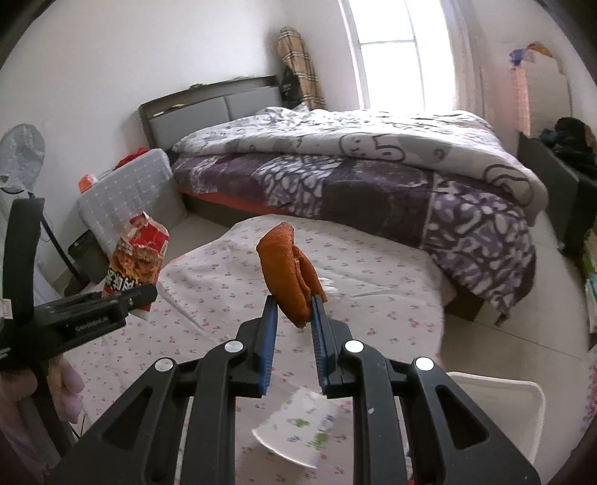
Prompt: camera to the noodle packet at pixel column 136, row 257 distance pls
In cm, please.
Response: It's about 17.3 centimeters away.

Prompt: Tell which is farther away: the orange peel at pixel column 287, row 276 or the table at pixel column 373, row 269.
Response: Probably the table.

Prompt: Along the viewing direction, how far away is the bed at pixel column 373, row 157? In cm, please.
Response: Roughly 58.0 centimeters.

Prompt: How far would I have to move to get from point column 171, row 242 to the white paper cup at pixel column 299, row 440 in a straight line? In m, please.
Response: About 1.296 meters, straight-line.

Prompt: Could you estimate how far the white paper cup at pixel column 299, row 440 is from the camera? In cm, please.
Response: The white paper cup at pixel column 299, row 440 sits about 16.6 centimeters away.

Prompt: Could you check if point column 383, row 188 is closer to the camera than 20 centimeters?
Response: no

